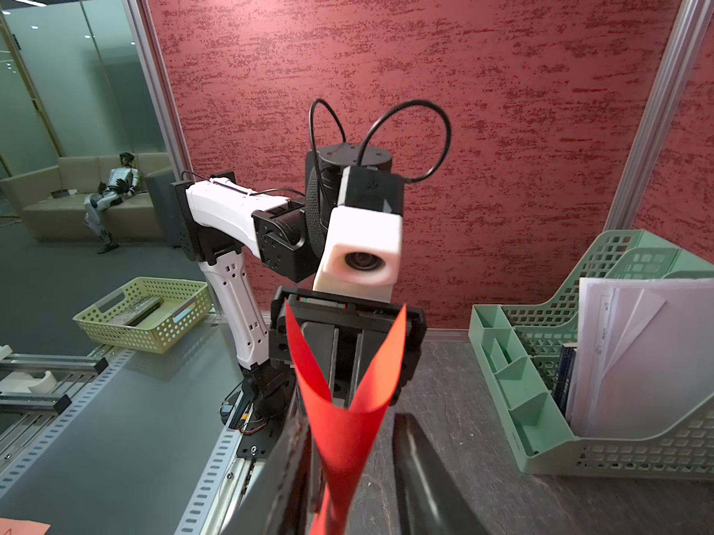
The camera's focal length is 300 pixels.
The vector from the curved sheet located at (345, 439) to the green file rack located at (527, 393) has a length of 66 centimetres.
From the lens, the curved sheet located at (345, 439) is about 7 centimetres away.
From the viewpoint of this photo, the spot at (608, 162) is 66 centimetres away.
Measured from the camera, the closer of the spot at (121, 360) and the green file rack located at (527, 393) is the green file rack located at (527, 393).
From the viewpoint of this photo, the spot at (491, 437) is 57 centimetres away.
When the spot at (542, 301) and the spot at (593, 125) are compared by distance to the camera, the closer is the spot at (593, 125).
From where the picture was taken, the spot at (462, 132) is about 65 centimetres away.
